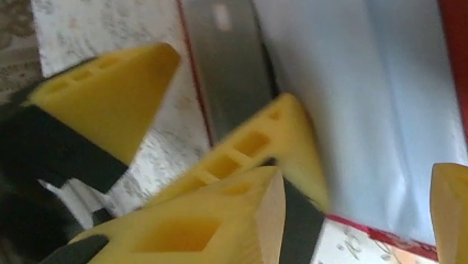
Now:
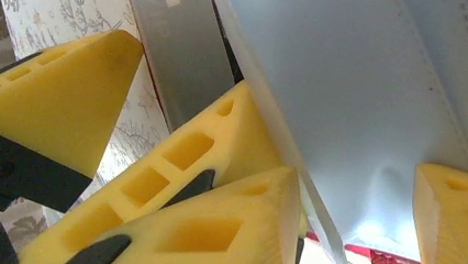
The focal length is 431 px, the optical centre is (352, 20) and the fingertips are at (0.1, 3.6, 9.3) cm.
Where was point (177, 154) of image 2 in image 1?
[243, 146]
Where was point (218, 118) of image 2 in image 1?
[270, 121]
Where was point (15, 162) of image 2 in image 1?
[72, 148]
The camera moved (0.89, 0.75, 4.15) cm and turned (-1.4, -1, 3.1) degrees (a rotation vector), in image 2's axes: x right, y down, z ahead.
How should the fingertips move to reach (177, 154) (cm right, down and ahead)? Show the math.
Match in image 1: (243, 146)
Lens distortion: small
Without the rotation = (243, 146) rotated by (1.4, 1, -3.1) degrees = (258, 140)
Disparity in x = 258 - 177 = 81 px
Pixels from centre = 258 - 352 = -94 px
Depth = (focal length * move right - pixels from centre * move ahead) / disparity = (431 * 0.89 - (-94) * 4.15) / 81 = (383.59 - (-390.1)) / 81 = 773.69 / 81 = 9.6 cm
Right of the camera = (x - centre x) * depth / focal length = (177 - 352) * 9.6 / 431 = -3.9 cm
Down from the camera = (y - centre y) * depth / focal length = (154 - 20) * 9.6 / 431 = 3.0 cm
Offset = (right, down, depth) - fingertips = (-3.9, 3.0, 9.6) - (0.1, 3.6, 9.3) = (-4.0, -0.6, 0.3) cm
Between the fingers? maybe
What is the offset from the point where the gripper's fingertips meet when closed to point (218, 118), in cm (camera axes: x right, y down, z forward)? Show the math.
Match in image 1: (270, 121)
Lens distortion: small
Without the rotation = (270, 121) rotated by (1.4, 1, -3.1) degrees = (283, 114)
Disparity in x = 283 - 218 = 65 px
Pixels from centre = 283 - 352 = -69 px
Depth = (focal length * move right - pixels from centre * move ahead) / disparity = (431 * 0.89 - (-69) * 4.15) / 65 = (383.59 - (-286.35)) / 65 = 669.94 / 65 = 10.3 cm
Right of the camera = (x - centre x) * depth / focal length = (218 - 352) * 10.3 / 431 = -3.2 cm
Down from the camera = (y - centre y) * depth / focal length = (118 - 20) * 10.3 / 431 = 2.3 cm
Offset = (right, down, depth) - fingertips = (-3.2, 2.3, 10.3) - (0.1, 3.6, 9.3) = (-3.3, -1.3, 1.0) cm
Between the fingers? maybe
